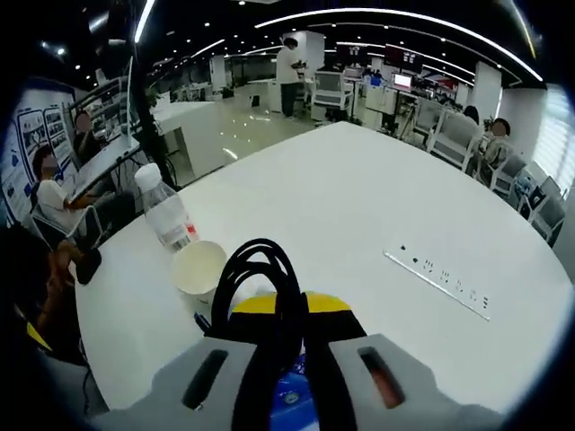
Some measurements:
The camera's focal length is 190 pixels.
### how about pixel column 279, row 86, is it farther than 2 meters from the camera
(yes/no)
Yes

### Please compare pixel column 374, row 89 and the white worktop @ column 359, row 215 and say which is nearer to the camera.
Should be the white worktop @ column 359, row 215.

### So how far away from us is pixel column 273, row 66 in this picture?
I'd estimate 431.6 centimeters.

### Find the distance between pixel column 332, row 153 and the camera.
55.7 centimeters.

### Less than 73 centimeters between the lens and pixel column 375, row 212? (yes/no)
Yes

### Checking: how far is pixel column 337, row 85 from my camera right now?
Estimated at 203.1 centimeters.

